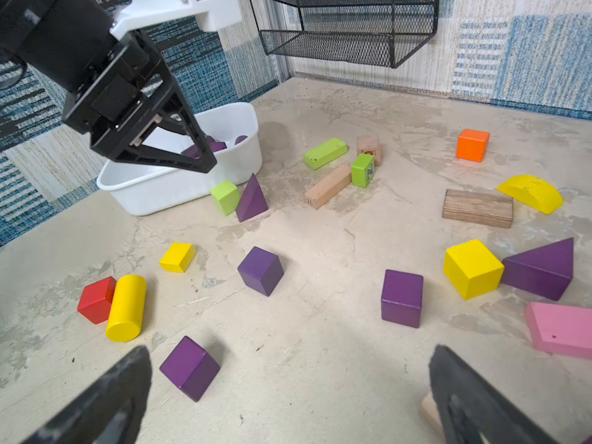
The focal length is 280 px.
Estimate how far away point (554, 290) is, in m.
0.217
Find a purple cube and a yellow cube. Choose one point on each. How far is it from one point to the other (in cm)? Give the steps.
Purple cube: at (188, 367), depth: about 22.1 cm
Yellow cube: at (474, 269), depth: about 22.5 cm
Gap in the image plane: about 23.7 cm
Depth gap = 22.5 - 22.1 = 0.4 cm
Total distance = sqrt(gap in the image plane^2 + depth gap^2) = sqrt(23.7^2 + 0.4^2) = 23.7 cm
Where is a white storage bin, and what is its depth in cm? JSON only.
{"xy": [148, 188], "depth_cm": 39.5}
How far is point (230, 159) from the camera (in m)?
0.394
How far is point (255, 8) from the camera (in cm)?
68.5
